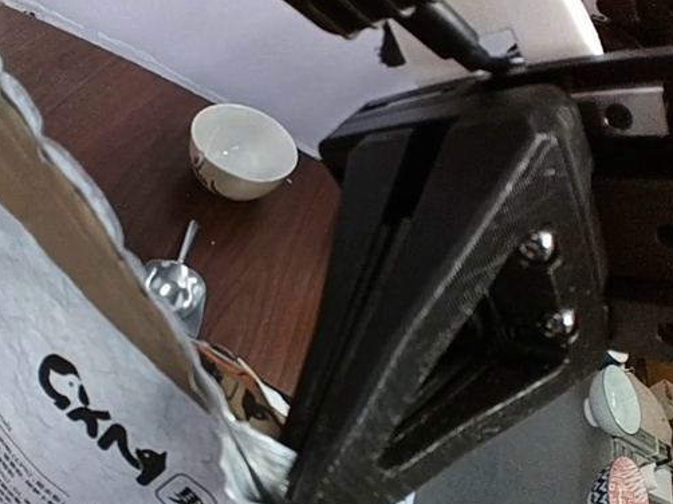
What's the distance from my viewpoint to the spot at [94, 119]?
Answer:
45.4 cm
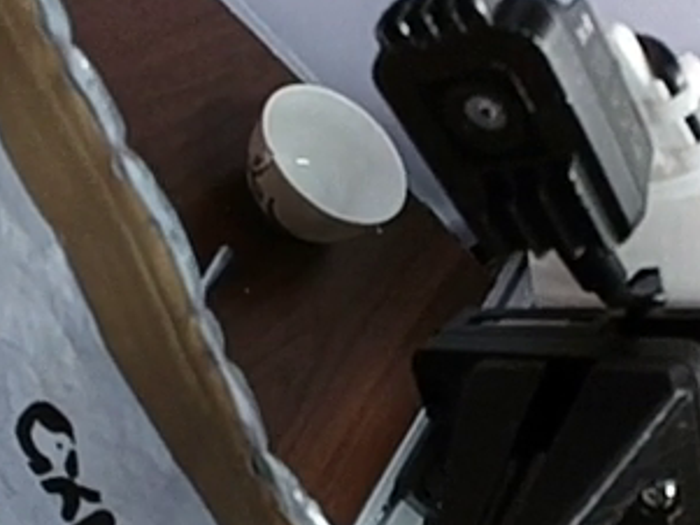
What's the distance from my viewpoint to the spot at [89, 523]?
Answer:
12.1 cm
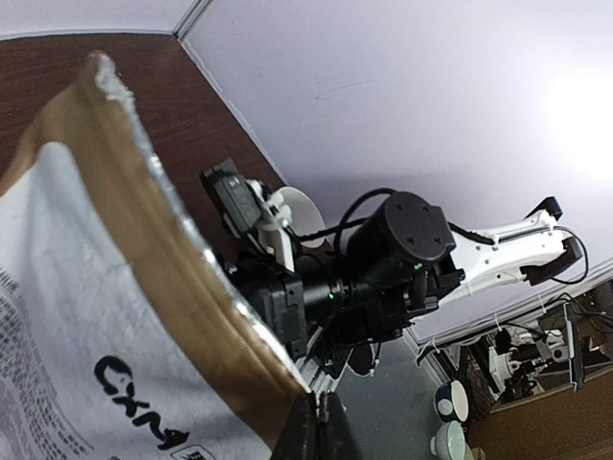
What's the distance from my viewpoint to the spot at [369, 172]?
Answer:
66.1 cm
